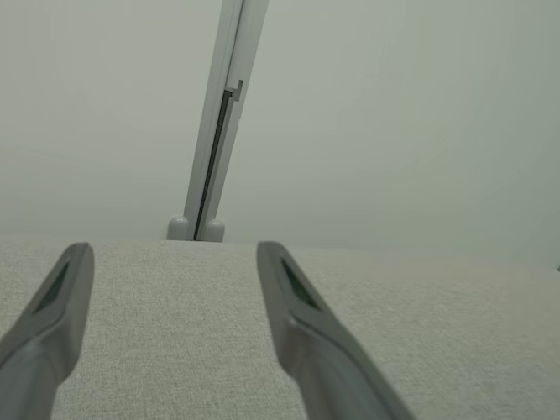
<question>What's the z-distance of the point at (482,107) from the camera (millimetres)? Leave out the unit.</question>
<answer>880</answer>
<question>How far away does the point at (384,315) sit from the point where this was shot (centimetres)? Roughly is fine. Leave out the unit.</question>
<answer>40</answer>
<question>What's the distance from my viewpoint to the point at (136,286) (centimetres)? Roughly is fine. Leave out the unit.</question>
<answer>34</answer>
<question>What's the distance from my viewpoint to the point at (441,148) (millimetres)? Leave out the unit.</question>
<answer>892</answer>
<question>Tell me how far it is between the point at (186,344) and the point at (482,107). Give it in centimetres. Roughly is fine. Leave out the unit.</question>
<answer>79</answer>
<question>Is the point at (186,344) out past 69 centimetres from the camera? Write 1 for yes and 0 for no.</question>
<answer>0</answer>
